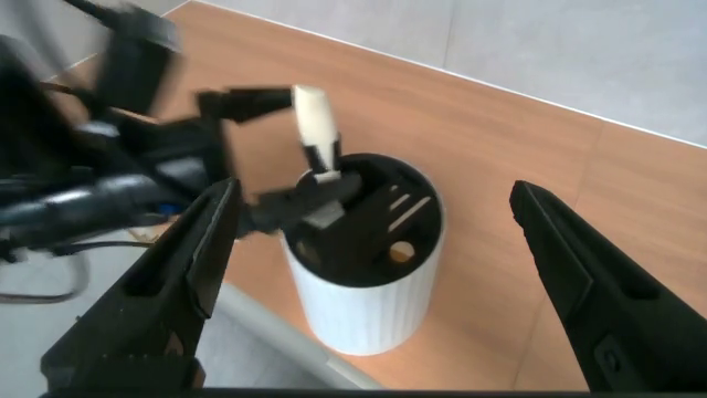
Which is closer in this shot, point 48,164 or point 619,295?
point 619,295

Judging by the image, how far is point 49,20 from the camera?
0.776m

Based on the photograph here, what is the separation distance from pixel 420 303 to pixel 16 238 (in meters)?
0.349

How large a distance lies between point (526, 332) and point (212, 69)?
34.83 inches

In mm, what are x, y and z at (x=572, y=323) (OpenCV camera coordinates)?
(61, 34, 97)

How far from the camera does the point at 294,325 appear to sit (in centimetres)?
46.9

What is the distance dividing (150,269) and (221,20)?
44.15 inches

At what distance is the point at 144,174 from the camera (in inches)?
10.12

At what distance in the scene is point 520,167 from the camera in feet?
2.029

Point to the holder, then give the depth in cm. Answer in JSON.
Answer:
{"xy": [366, 299], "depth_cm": 31.9}

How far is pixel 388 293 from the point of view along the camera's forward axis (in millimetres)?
318

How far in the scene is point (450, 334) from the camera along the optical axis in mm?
451

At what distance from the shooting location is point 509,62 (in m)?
0.664

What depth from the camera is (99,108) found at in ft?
0.803

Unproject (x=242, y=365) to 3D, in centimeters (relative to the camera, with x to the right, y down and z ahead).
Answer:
(-37.8, 57.8, 125.5)

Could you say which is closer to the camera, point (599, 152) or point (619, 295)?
point (619, 295)

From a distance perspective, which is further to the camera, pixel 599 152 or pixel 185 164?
pixel 599 152

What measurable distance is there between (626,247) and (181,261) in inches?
23.99
